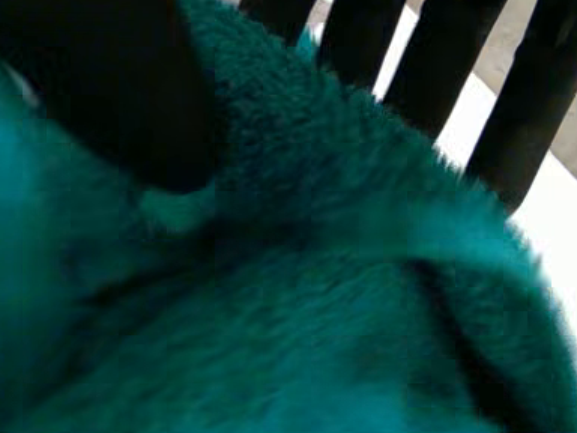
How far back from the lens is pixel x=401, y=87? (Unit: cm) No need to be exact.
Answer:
~15 centimetres.
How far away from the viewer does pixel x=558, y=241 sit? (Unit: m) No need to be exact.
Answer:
~0.40 metres.
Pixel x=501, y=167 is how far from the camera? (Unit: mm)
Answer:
~135 millimetres.
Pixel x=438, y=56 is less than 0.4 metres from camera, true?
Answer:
Yes.
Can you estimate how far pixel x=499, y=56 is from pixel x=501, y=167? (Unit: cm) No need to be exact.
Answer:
~55 centimetres.
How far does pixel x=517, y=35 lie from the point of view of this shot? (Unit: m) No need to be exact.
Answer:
~0.61 metres.
